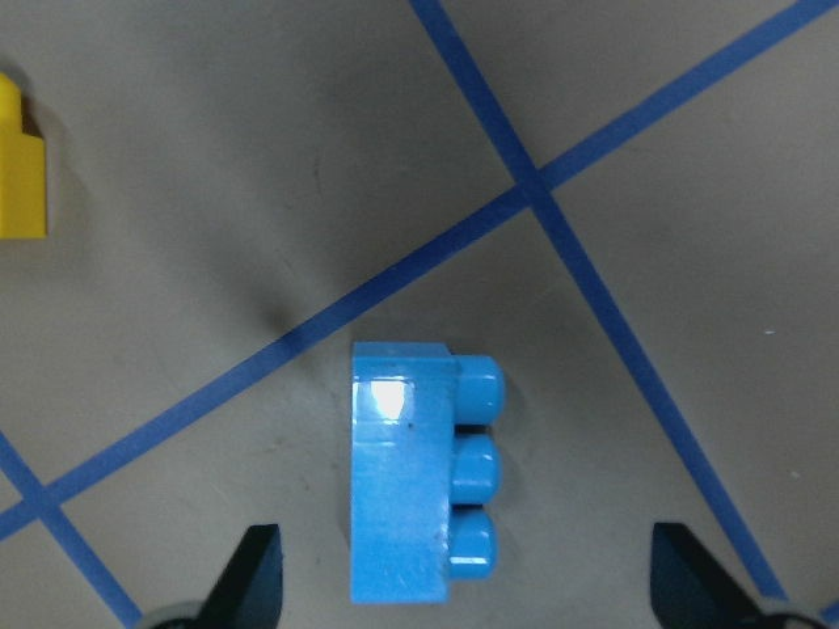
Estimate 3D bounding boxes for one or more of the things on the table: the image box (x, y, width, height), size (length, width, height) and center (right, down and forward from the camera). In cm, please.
- blue toy brick: [351, 343, 154, 260]; [9.7, 5.5, 3.3]; [0.2, 5.8, 23.8] cm

